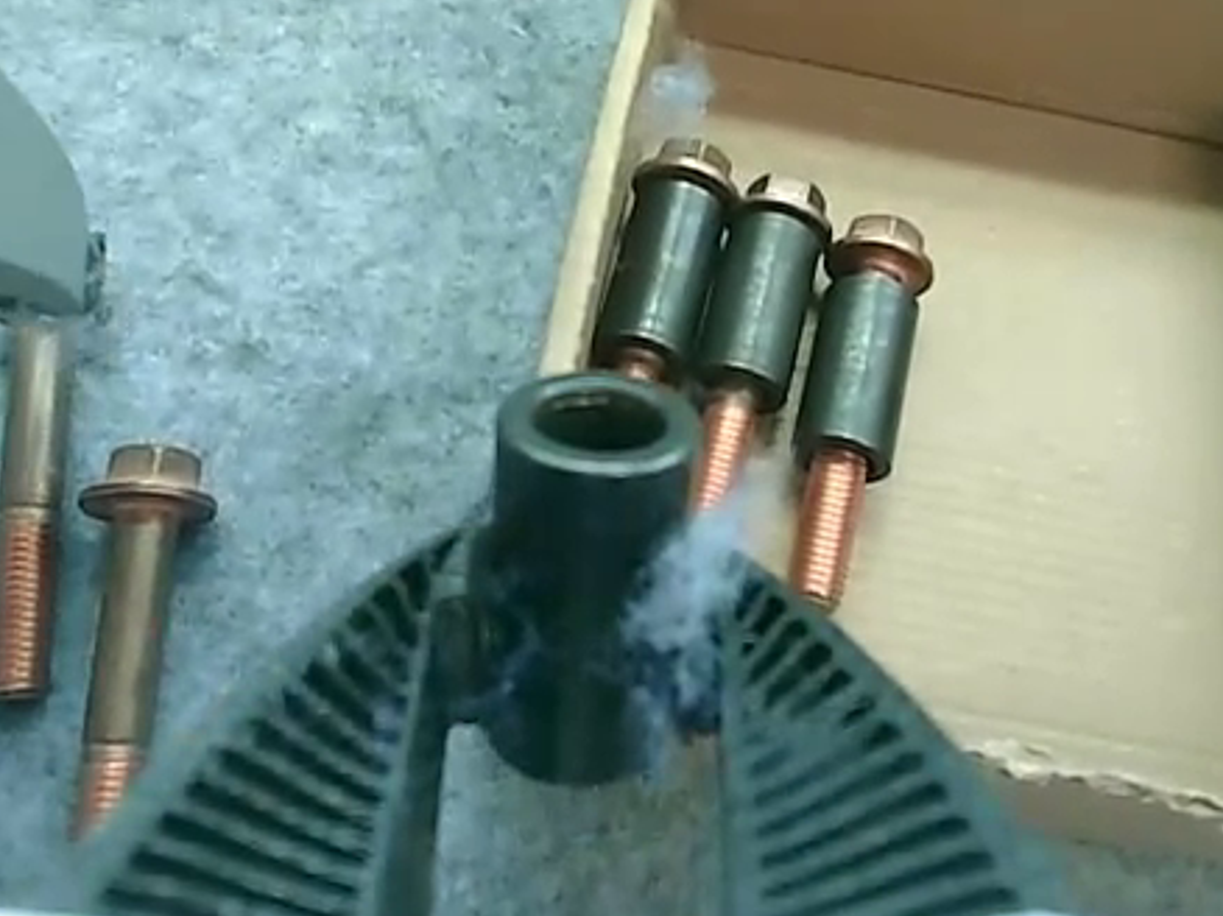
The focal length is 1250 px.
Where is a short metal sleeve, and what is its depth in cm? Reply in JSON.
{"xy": [858, 370], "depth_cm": 22.1}
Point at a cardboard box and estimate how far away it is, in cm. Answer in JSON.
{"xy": [1188, 543], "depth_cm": 23.1}
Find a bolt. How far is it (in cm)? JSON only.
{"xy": [152, 495], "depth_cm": 19.8}
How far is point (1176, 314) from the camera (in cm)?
25.5
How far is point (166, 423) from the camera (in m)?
0.219
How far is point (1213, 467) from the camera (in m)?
0.239
